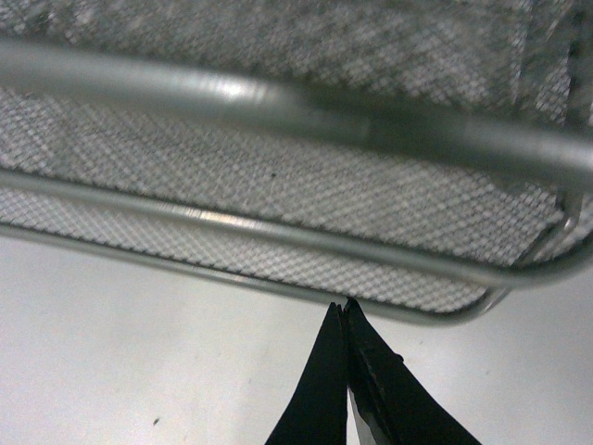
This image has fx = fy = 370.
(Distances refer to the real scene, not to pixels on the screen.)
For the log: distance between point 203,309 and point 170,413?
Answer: Around 55 mm, point to point.
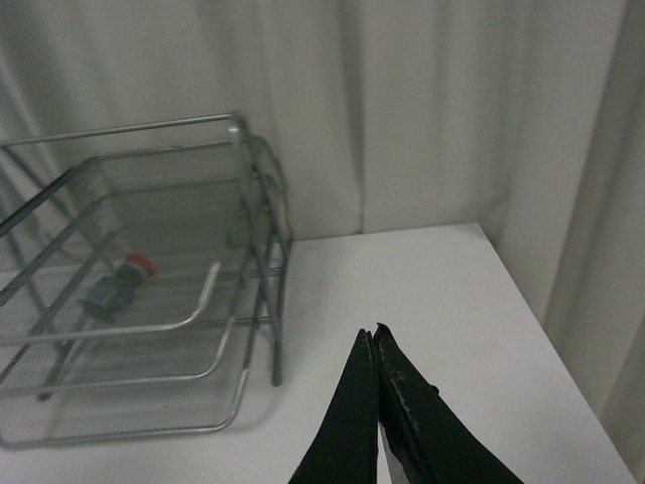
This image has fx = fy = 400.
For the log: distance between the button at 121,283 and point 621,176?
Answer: Around 678 mm, point to point.
